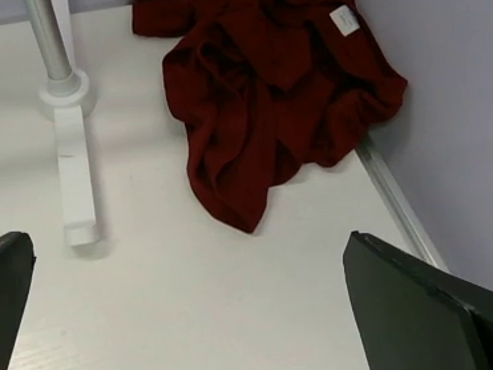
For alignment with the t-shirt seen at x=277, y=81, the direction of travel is right.
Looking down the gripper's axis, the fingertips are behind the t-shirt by 35 centimetres.
